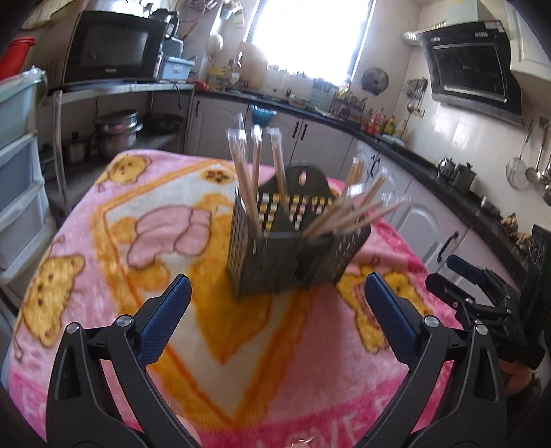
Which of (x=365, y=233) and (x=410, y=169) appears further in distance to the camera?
(x=410, y=169)

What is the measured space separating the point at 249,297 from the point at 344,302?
0.478ft

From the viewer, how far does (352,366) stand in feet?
0.681

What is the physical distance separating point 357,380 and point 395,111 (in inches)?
90.43

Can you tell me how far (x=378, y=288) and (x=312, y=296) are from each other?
0.218 meters

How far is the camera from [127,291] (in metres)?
0.210

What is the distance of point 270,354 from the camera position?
0.206 meters

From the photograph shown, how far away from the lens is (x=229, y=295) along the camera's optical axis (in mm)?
261

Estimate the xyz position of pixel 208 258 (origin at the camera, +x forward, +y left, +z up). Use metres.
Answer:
(0.302, 0.098, -0.058)

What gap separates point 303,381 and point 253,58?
2177 mm

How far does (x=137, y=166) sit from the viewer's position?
0.470m

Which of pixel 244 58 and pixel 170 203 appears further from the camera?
pixel 244 58

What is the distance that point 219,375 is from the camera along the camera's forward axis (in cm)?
17.0

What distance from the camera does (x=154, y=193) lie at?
1.306 ft

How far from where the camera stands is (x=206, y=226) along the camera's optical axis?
14.20 inches

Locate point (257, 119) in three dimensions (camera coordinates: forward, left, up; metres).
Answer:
(1.356, 0.125, 0.696)

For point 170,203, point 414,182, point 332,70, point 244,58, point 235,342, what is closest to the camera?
point 235,342

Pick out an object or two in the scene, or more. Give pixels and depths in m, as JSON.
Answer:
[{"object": "basket", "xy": [286, 254], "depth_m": 0.239}]
